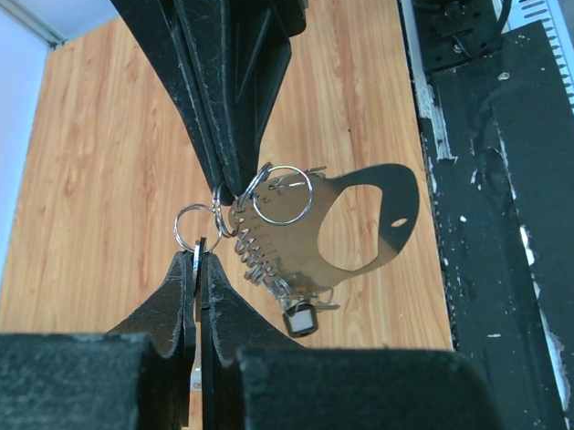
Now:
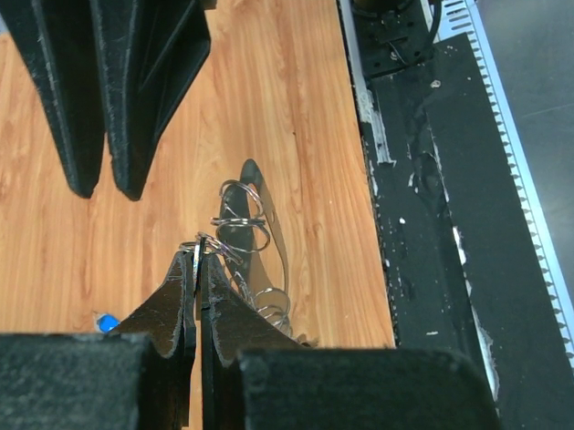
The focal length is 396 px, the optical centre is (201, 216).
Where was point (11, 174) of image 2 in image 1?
[77, 172]
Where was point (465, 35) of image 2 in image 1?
[540, 22]
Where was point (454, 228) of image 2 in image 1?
[522, 227]
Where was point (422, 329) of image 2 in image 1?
[483, 331]
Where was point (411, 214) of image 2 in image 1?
[473, 212]
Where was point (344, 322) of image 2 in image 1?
[398, 320]
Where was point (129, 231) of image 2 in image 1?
[184, 226]
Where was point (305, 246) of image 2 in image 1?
[358, 243]
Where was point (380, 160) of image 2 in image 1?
[439, 157]
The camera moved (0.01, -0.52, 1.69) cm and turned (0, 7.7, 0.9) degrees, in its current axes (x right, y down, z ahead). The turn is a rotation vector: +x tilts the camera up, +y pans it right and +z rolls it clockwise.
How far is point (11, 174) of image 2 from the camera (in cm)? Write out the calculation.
In image 1: (77, 172)
Lens distortion: small
Corrected for the turn = (77, 172) rotated by (0, -7.7, -0.9) degrees = (15, 172)
Parallax in x = 15 − 11 = 4 px, too small to triangulate
Estimated depth ≈ 65.6 cm
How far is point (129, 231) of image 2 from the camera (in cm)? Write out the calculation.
In image 1: (184, 226)
Lens distortion: small
Corrected for the turn = (184, 226) rotated by (0, -7.7, -0.9) degrees = (130, 227)
Parallax in y = 227 − 231 = -4 px, too small to triangulate
Estimated depth ≈ 51.7 cm
